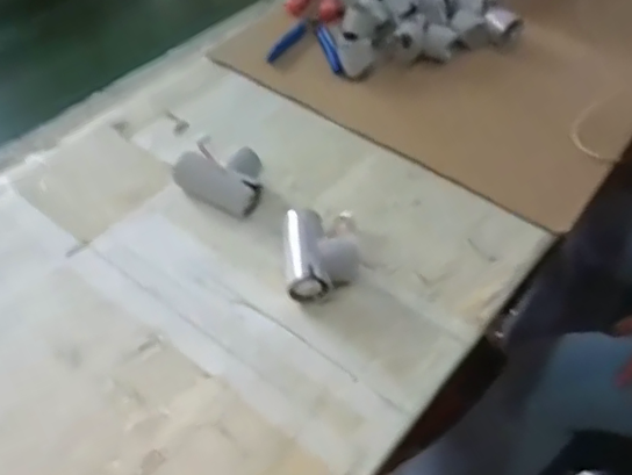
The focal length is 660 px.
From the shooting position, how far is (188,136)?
0.628 meters

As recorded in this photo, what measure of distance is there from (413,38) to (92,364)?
503 mm

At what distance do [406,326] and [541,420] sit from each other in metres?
0.472

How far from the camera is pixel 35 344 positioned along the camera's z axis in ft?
1.523

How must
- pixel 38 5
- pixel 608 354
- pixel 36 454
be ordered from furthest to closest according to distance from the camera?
pixel 38 5, pixel 608 354, pixel 36 454

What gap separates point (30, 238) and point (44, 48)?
2.159 feet

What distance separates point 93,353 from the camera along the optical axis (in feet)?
1.522

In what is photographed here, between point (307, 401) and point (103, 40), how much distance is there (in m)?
0.917

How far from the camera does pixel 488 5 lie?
2.683 feet

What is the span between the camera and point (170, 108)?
658 mm

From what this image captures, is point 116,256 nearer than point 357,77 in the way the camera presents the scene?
Yes

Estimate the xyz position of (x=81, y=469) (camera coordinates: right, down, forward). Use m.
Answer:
(-0.151, 0.151, 0.405)

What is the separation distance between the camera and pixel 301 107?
2.239ft

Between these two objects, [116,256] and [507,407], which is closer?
[116,256]

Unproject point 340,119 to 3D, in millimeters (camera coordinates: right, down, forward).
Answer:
(25, -122, 690)

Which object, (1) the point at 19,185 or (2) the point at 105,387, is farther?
(1) the point at 19,185

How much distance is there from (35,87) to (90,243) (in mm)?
647

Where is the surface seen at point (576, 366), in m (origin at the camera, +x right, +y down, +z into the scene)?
(0.318, 0.159, 0.832)

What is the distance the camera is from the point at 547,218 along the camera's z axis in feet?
2.028

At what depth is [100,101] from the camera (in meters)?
0.662

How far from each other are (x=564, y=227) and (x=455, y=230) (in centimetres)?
9.9

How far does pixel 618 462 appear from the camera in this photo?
45.36 inches

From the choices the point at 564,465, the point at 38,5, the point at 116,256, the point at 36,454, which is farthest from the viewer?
the point at 564,465
